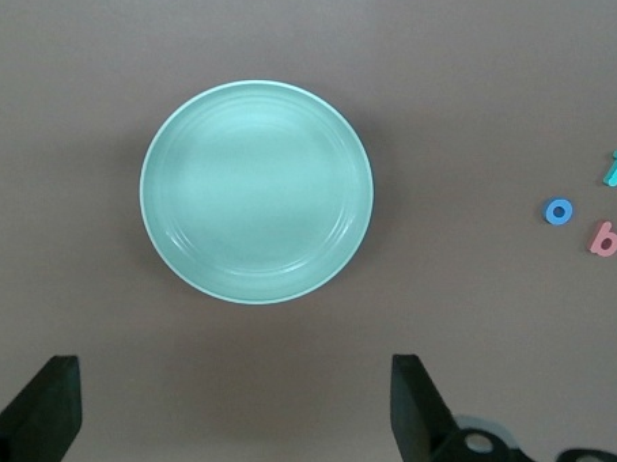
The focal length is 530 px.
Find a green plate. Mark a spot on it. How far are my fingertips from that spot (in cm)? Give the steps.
Where the fingertips would meet: pixel (237, 366), depth ≈ 16.4 cm
Green plate: pixel (256, 182), depth ≈ 46.5 cm
Forward = object depth - fingertip depth = 46.5 - 16.4 = 30.1 cm
Right of the fingertips ≈ -0.2 cm
Down from the fingertips ≈ -4.9 cm
Total distance = √(forward² + right² + down²) = √(30.1² + (-0.2)² + (-4.9)²) = 30.5 cm
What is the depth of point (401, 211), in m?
0.48
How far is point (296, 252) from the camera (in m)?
0.48
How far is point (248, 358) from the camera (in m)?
0.51
